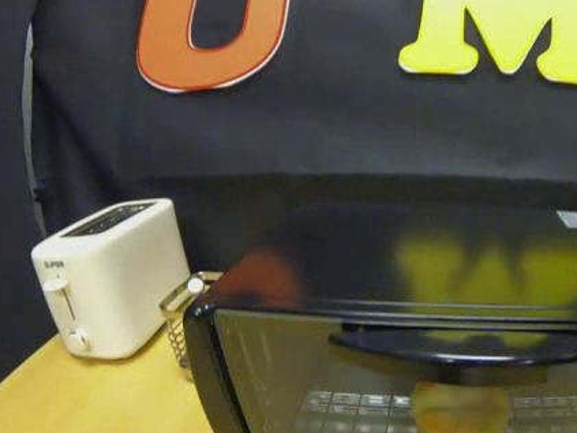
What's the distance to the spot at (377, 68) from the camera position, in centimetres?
56.8 cm.

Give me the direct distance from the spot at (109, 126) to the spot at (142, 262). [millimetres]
337 mm.

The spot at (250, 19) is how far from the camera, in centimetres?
61.2 cm.

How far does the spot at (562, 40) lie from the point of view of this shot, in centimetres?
48.2 cm.

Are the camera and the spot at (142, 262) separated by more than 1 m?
No.

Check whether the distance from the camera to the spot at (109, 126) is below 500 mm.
No.

